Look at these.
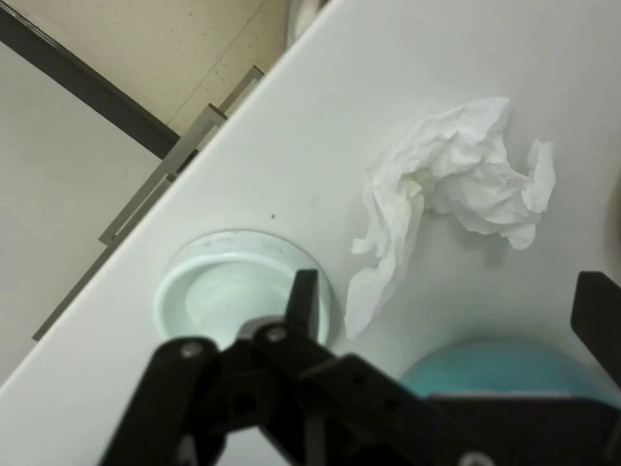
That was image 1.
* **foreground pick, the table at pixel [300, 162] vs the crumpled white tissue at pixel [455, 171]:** crumpled white tissue
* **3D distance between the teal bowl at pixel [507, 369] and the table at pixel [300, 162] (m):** 0.152
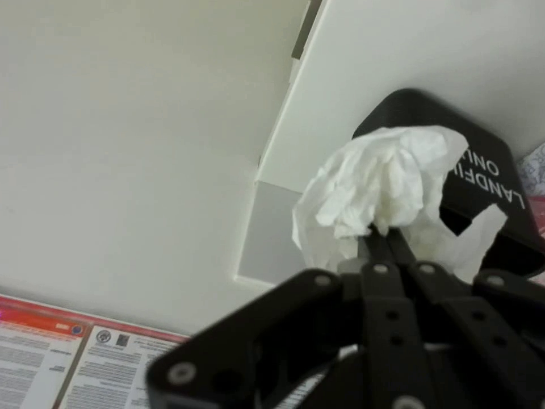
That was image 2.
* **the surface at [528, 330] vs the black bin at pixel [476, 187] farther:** black bin at pixel [476, 187]
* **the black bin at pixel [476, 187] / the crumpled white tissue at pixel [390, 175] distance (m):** 0.265
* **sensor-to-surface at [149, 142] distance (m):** 0.588
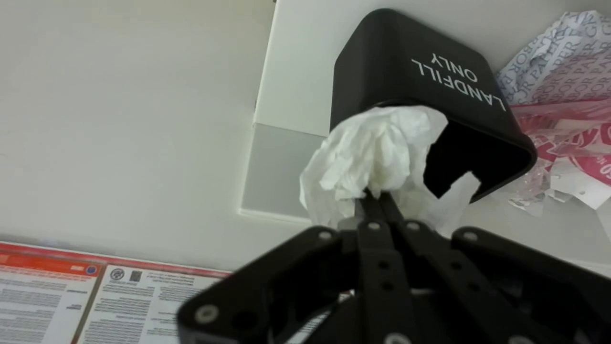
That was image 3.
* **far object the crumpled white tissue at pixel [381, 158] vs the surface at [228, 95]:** surface at [228, 95]
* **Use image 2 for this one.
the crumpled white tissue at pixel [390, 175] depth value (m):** 0.155
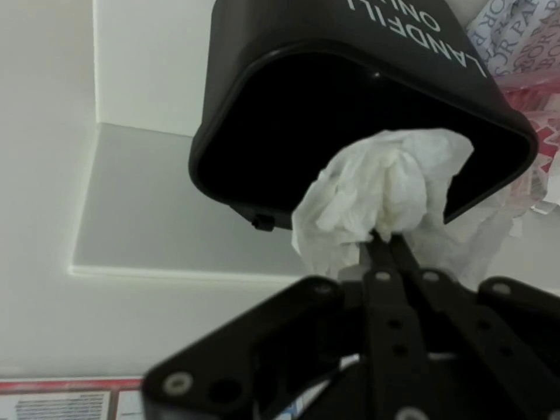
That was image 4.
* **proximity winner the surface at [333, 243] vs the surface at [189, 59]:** surface at [333, 243]
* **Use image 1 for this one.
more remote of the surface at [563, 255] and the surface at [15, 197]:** surface at [15, 197]
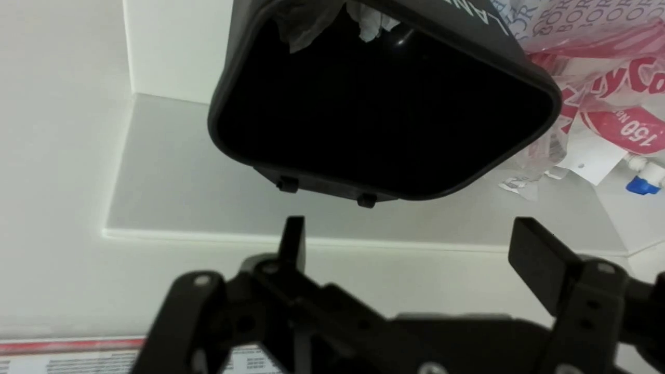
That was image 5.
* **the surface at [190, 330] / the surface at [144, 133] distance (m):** 0.308
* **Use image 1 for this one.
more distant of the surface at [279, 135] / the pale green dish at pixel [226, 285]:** pale green dish at pixel [226, 285]
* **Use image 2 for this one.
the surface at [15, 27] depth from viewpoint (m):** 0.627
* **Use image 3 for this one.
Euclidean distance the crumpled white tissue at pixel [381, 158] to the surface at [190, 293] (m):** 0.309
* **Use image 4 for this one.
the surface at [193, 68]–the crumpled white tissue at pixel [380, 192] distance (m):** 0.267
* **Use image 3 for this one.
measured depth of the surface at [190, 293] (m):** 0.383
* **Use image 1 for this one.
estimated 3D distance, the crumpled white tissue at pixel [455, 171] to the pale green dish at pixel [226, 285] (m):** 0.139
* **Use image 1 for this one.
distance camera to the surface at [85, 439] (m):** 0.369
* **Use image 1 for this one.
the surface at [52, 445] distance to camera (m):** 0.374
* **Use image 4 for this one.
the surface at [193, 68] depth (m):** 0.369
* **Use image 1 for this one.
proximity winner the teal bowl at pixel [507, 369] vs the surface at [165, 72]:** teal bowl at pixel [507, 369]
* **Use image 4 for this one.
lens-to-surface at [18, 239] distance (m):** 0.336
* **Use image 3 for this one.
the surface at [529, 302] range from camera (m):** 0.104
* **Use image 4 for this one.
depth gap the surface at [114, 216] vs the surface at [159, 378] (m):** 0.273
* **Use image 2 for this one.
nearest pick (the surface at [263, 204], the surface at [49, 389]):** surface at [49, 389]
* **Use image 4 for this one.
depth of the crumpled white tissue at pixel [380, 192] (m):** 0.155
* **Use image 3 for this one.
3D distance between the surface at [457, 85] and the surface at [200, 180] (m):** 0.327
